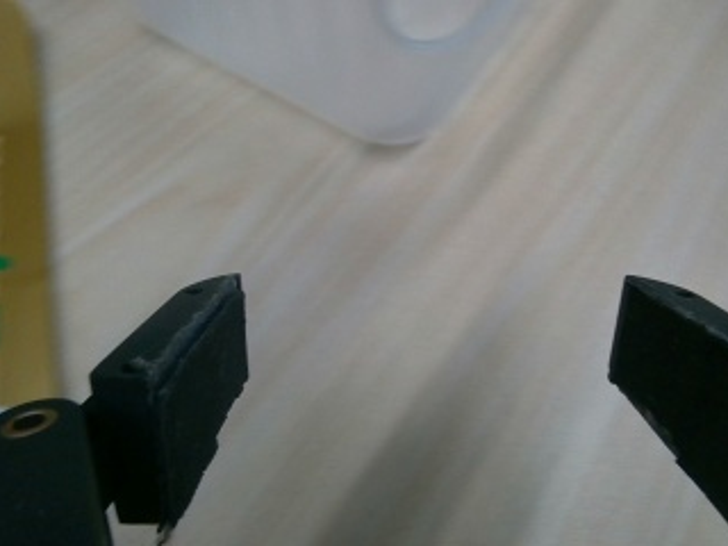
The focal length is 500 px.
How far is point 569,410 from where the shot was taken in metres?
0.14

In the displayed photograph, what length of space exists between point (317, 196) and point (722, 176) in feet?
0.48

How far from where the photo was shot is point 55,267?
0.15m

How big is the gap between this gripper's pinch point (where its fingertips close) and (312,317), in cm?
4.6

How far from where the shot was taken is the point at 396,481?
0.13 metres

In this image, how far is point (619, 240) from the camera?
6.34 inches

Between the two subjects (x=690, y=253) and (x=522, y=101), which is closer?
(x=690, y=253)

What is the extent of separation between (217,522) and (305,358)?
0.05 m

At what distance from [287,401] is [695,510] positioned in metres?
0.11

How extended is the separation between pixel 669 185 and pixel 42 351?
20.6 cm

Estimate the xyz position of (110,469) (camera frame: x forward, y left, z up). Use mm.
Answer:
(67, 34, -26)

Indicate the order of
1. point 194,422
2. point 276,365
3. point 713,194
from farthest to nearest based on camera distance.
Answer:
point 713,194, point 276,365, point 194,422

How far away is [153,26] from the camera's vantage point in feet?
0.63

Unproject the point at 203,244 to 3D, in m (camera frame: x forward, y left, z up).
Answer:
(0.156, 0.050, 0.009)

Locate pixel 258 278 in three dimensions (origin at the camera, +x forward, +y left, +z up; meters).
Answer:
(0.152, 0.032, -0.002)

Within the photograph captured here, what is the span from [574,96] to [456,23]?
58 millimetres

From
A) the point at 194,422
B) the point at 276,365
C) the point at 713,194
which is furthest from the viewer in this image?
the point at 713,194

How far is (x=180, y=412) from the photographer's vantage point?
2.79 inches

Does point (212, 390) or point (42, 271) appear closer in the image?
point (212, 390)

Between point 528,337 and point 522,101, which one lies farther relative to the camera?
point 522,101

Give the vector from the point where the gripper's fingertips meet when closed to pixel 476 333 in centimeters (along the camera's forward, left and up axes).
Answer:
(3.3, -1.9, -1.0)

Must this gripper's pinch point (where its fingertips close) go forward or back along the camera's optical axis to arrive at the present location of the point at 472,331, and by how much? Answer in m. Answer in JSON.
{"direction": "forward", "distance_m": 0.034}

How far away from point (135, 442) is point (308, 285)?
88 mm

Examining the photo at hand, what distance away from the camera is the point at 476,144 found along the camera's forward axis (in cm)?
17.6

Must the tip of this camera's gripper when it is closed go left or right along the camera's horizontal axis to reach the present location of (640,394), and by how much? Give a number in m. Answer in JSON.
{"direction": "right", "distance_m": 0.035}

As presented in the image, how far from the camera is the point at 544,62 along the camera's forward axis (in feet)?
0.64

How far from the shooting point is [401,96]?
0.604 feet
